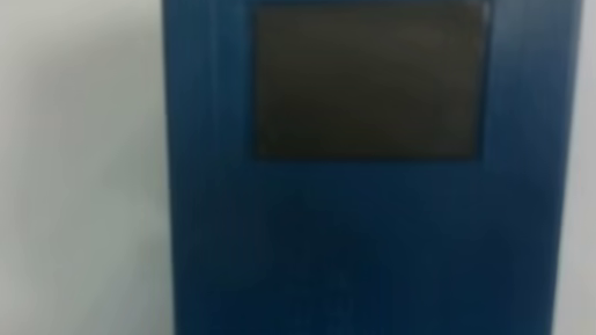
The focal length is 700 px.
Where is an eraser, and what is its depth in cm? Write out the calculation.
Pixel: (366, 257)
Edges: (173, 244), (558, 244)
Apparent size = 558 - 173 = 385 px
Real size ≈ 5.1 cm
Distance from the camera = focal length * real size / apparent size = 700 * 5.1 / 385 = 9.3 cm
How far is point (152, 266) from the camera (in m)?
0.154
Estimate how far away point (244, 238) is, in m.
0.095
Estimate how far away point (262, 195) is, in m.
0.094
